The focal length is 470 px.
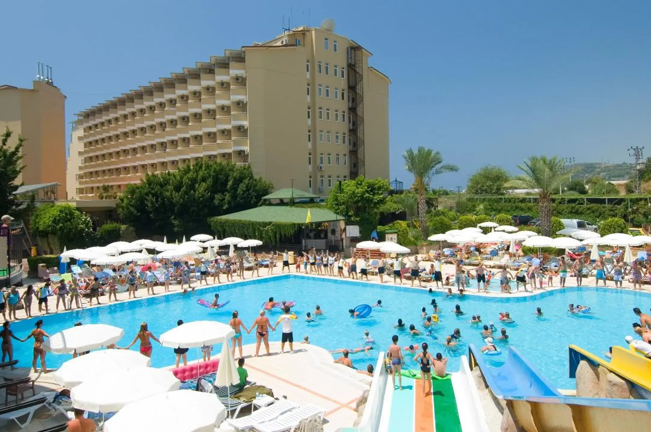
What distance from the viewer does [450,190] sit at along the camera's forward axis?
63479mm

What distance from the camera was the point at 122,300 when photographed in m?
21.7

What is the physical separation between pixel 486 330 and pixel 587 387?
8.18 metres

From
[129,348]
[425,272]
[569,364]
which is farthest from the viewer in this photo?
[425,272]

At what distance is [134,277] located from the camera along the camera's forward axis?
23408mm

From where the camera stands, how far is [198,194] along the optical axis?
126 ft

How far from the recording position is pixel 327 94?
48.7 metres

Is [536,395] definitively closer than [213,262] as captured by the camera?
Yes

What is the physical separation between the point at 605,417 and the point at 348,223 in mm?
30010

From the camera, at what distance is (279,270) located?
27.9 m

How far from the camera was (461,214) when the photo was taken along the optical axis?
138 feet

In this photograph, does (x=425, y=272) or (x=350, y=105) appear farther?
(x=350, y=105)

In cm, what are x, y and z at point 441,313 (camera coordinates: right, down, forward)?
(465, 384, 1899)

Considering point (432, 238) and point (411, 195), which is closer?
point (432, 238)

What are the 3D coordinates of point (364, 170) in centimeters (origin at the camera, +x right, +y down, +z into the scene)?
(444, -513, 5267)

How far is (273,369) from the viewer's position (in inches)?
513

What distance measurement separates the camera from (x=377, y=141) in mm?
54344

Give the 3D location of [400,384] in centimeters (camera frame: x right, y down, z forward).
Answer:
(180, 398, 1143)

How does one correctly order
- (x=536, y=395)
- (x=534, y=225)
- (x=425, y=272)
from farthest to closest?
(x=534, y=225) > (x=425, y=272) > (x=536, y=395)

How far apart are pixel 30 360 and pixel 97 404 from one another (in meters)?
9.93

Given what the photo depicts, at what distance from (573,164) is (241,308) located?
29645 millimetres

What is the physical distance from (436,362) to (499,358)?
387 centimetres

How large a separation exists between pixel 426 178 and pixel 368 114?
59.4ft
